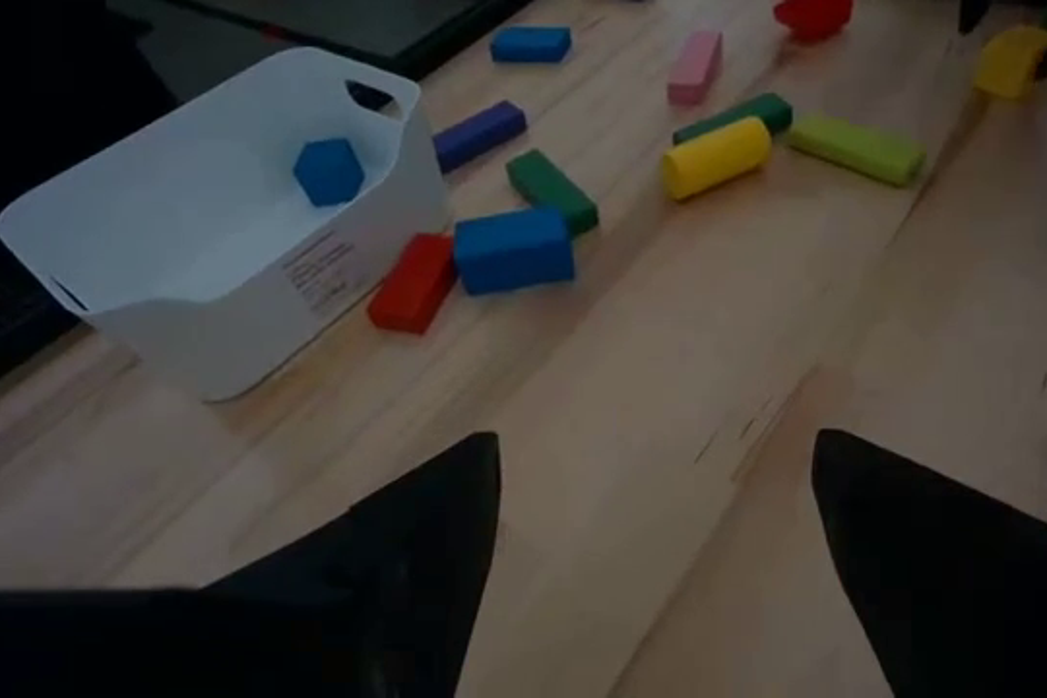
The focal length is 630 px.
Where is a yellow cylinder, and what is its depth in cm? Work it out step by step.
Position in the image: (724, 154)
Edges: (664, 179), (768, 135)
Size in pixels = sqrt((768 - 664)^2 + (179 - 135)^2) = 113 px
Physical size ≈ 6.6 cm
Depth = focal length * physical size / size in pixels = 630 * 6.6 / 113 = 36.8 cm
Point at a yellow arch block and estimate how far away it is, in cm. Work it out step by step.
Position in the image: (1013, 51)
Edges: (985, 45), (1033, 69)
Size in pixels = sqrt((1033 - 985)^2 + (69 - 45)^2) = 54 px
Physical size ≈ 3.2 cm
Depth = focal length * physical size / size in pixels = 630 * 3.2 / 54 = 37.3 cm
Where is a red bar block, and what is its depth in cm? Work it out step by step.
Position in the image: (404, 303)
Edges: (389, 329), (449, 236)
Size in pixels = sqrt((449 - 389)^2 + (329 - 236)^2) = 111 px
Physical size ≈ 6.3 cm
Depth = focal length * physical size / size in pixels = 630 * 6.3 / 111 = 35.8 cm
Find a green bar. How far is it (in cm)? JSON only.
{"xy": [543, 185], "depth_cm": 38.1}
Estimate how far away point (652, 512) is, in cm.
26.2
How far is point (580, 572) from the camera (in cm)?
25.1
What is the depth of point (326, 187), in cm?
41.2
